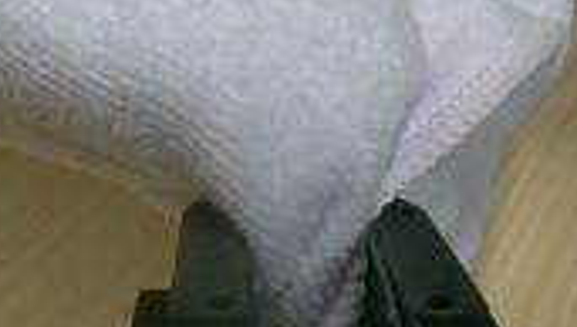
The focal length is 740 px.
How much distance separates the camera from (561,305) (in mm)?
285

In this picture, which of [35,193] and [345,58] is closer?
[345,58]

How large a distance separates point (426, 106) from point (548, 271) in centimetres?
19.5

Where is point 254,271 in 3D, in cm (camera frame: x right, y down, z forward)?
(-0.5, 1.5, 9.9)

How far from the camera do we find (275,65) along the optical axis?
4.01 inches

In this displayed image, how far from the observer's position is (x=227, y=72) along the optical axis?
0.10m

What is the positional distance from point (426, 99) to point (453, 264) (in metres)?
0.04

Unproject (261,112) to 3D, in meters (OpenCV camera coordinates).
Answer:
(-0.004, -0.007, 0.099)

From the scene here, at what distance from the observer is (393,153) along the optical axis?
0.11 m

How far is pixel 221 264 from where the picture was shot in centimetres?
8.7

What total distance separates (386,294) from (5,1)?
0.06 meters

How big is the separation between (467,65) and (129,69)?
0.211ft

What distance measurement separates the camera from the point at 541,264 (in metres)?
0.30

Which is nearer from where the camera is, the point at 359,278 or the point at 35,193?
the point at 359,278

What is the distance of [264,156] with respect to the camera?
0.10m

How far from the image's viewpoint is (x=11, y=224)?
236 millimetres

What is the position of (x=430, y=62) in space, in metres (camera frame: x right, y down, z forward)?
(0.024, -0.017, 0.129)

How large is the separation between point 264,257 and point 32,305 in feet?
0.48

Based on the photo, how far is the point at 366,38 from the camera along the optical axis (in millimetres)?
111

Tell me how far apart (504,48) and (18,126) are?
0.294ft
